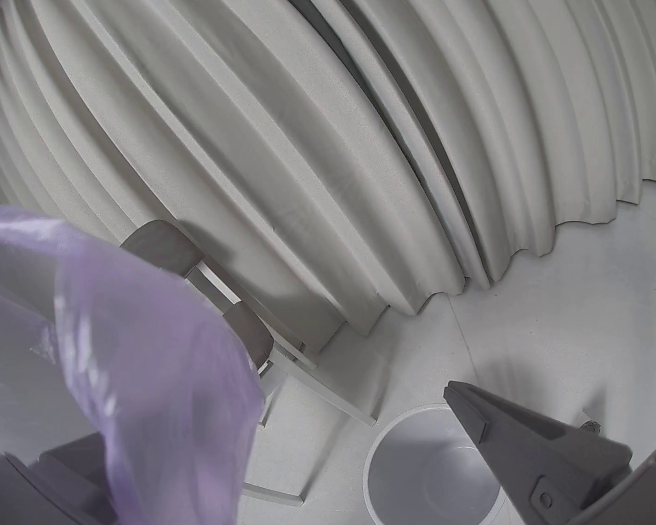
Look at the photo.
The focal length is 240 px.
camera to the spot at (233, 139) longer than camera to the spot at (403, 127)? yes
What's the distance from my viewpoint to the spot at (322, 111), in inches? 20.9
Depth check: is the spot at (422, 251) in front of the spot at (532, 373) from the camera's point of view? no
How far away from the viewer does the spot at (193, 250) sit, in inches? 25.9
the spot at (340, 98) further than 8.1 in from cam yes
